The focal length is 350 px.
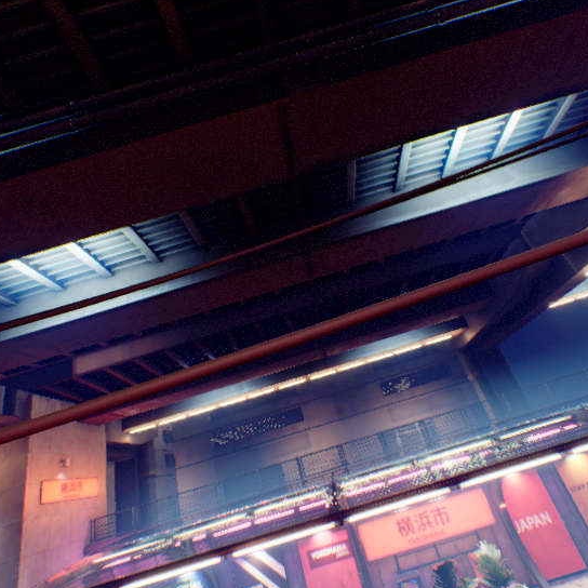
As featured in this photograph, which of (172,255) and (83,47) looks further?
(172,255)

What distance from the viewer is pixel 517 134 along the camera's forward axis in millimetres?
11662

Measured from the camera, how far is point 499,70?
7.55 meters

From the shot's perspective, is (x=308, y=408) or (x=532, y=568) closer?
(x=532, y=568)

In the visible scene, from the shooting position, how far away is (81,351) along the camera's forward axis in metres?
17.1

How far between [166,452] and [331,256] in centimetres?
4316

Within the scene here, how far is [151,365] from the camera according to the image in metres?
20.9

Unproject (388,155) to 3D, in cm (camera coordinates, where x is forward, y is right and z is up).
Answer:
(1100, 301, 441)

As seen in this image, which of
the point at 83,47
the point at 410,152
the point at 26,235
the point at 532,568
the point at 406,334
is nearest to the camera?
the point at 83,47

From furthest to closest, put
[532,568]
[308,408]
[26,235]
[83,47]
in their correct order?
[308,408] → [532,568] → [26,235] → [83,47]

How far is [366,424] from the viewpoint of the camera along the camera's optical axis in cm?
3916

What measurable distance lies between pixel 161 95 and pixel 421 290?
753 centimetres

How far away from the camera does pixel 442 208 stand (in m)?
11.7

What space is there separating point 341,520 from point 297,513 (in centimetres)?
1352

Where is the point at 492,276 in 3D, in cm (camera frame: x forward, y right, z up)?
(96, 55, 5)

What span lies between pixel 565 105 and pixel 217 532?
75.8 ft

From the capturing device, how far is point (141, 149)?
22.9ft

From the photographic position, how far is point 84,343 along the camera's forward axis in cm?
1322

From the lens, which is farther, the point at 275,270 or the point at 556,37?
the point at 275,270

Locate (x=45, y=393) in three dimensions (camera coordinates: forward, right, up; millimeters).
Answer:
(20706, -14789, -5967)

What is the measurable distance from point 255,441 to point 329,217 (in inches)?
1359

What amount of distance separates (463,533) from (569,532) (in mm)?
4992

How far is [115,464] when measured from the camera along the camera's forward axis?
93.6 feet
